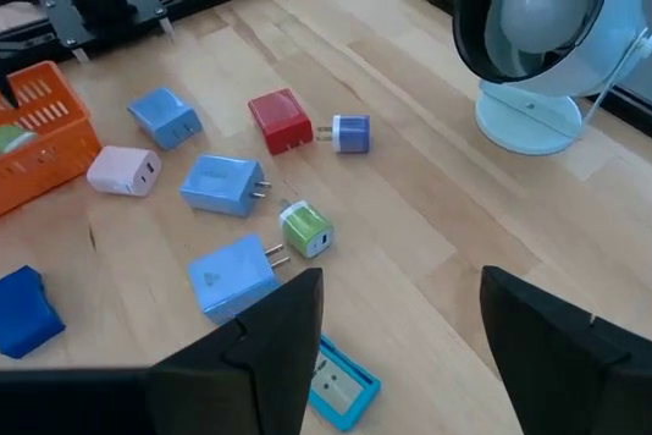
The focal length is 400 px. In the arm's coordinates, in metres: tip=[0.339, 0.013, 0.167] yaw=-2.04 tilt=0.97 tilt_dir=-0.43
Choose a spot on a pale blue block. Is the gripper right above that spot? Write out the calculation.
Pale blue block: pixel (232, 275)
Where the gripper would land: (398, 404)
Gap right in the image ≈ -0.117 m
Gap up in the image ≈ 0.082 m
Image right, in the arm's axes = (cos(yaw), sin(yaw)) = (cos(-2.04), sin(-2.04)) = (-0.452, -0.892)
Image up, in the arm's axes = (-sin(yaw), cos(yaw)) = (0.892, -0.452)
Move = gap right × image right + gap up × image up = -0.117 × (-0.452, -0.892) + 0.082 × (0.892, -0.452) = (0.126, 0.067) m
Goal = tip + move = (0.339, 0.013) + (0.126, 0.067) = (0.465, 0.080) m
Distance to move = √(0.126² + 0.067²) = 0.143 m
Lined up (within 0.02 m)? 0.143 ≥ 0.02, so no
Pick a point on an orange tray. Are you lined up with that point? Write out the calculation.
Orange tray: pixel (23, 172)
Where the gripper would land: (398, 404)
Gap right in the image ≈ -0.314 m
Gap up in the image ≈ 0.176 m
Image right, in the arm's axes = (cos(yaw), sin(yaw)) = (cos(-2.04), sin(-2.04)) = (-0.452, -0.892)
Image up, in the arm's axes = (-sin(yaw), cos(yaw)) = (0.892, -0.452)
Move = gap right × image right + gap up × image up = -0.314 × (-0.452, -0.892) + 0.176 × (0.892, -0.452) = (0.299, 0.201) m
Goal = tip + move = (0.339, 0.013) + (0.299, 0.201) = (0.638, 0.214) m
Distance to move = √(0.299² + 0.201²) = 0.360 m
Lined up (within 0.02 m)? 0.360 ≥ 0.02, so no
